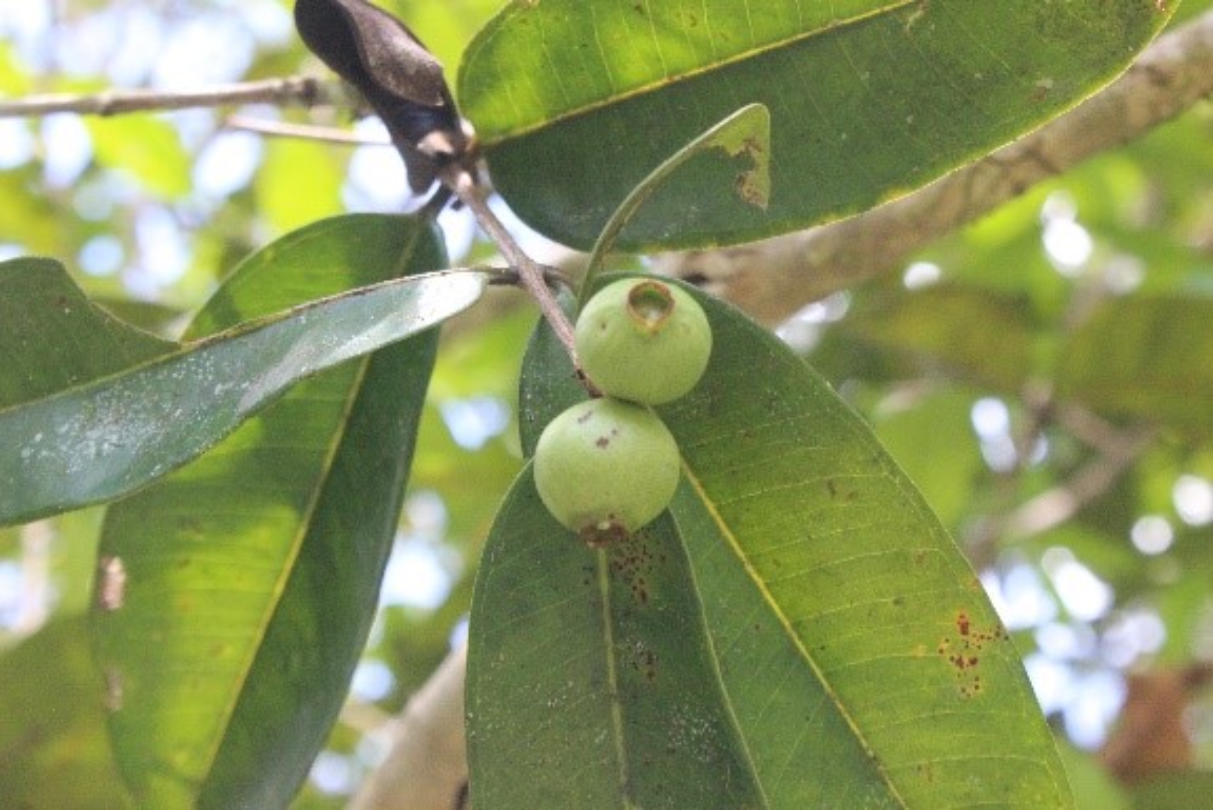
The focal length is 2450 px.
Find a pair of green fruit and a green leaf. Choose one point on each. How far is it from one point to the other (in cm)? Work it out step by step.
Pair of green fruit: pixel (621, 425), depth ≈ 35.7 cm
Green leaf: pixel (718, 138), depth ≈ 37.4 cm
Offset in the image plane ≈ 4.6 cm
Depth offset = 37.4 − 35.7 = 1.7 cm
Total distance = √(offset in the image plane² + depth offset²) = √(4.6² + 1.7²) = 4.9 cm
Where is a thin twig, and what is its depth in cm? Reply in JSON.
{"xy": [511, 254], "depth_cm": 41.4}
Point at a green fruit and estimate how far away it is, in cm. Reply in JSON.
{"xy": [606, 469], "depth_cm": 35.1}
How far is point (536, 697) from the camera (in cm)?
40.9
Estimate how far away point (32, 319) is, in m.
0.421
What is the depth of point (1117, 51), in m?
0.415
